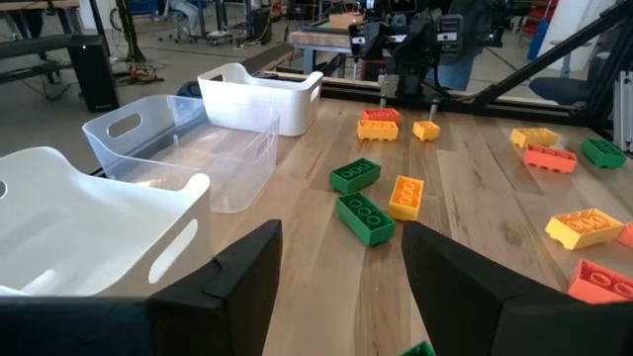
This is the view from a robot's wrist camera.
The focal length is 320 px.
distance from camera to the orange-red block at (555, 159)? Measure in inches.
18.3 in.
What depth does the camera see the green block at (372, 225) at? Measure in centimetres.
The green block at (372, 225) sits about 31.9 cm away.
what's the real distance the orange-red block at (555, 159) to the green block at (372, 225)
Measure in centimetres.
Roughly 33.8 cm.
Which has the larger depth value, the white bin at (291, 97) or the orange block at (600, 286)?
That's the white bin.
